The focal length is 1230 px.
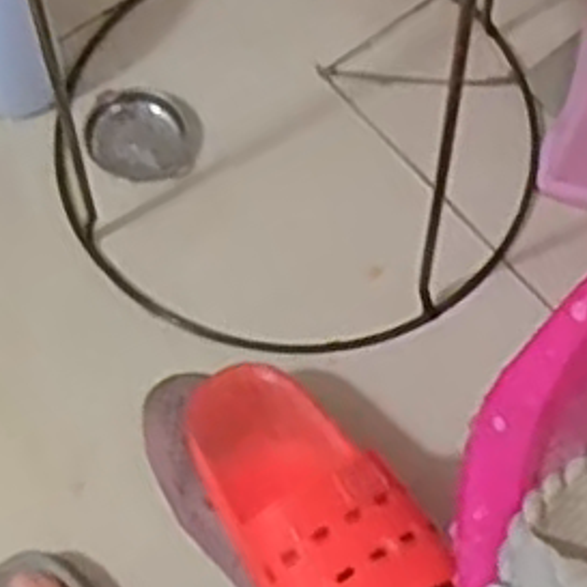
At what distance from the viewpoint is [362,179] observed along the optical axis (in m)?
0.888

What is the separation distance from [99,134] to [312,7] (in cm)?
19.7

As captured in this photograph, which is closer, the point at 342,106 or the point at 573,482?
the point at 573,482

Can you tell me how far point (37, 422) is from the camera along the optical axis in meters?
0.821

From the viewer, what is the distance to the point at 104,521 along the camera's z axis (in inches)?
31.11

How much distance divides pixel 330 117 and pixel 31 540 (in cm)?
36.5

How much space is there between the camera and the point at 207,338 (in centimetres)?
82.9

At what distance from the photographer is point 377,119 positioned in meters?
0.905

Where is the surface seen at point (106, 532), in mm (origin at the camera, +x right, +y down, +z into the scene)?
(-117, 149, 787)

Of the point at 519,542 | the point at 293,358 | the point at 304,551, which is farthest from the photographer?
the point at 293,358

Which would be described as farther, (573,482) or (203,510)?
(203,510)

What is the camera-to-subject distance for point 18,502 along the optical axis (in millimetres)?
799

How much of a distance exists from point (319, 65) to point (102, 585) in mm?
408

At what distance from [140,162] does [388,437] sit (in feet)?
0.886

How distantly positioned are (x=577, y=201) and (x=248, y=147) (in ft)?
0.794

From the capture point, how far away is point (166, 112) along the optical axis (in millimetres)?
895

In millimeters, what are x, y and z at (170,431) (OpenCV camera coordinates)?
(-75, 84, 761)

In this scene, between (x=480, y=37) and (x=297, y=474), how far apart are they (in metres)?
0.382

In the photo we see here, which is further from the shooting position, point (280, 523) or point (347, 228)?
point (347, 228)

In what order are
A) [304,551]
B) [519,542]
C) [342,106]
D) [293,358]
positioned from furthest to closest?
[342,106] → [293,358] → [304,551] → [519,542]

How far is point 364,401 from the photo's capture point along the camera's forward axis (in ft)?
2.669

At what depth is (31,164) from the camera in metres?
0.891

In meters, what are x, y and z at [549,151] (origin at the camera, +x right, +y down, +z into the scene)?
(0.183, -0.102, 0.868)
